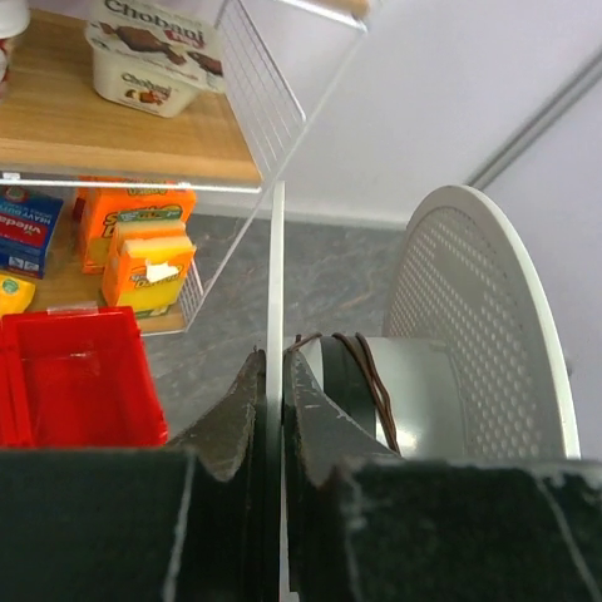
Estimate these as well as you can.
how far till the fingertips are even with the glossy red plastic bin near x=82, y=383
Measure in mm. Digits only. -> 188
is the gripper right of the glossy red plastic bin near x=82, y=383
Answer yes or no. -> yes
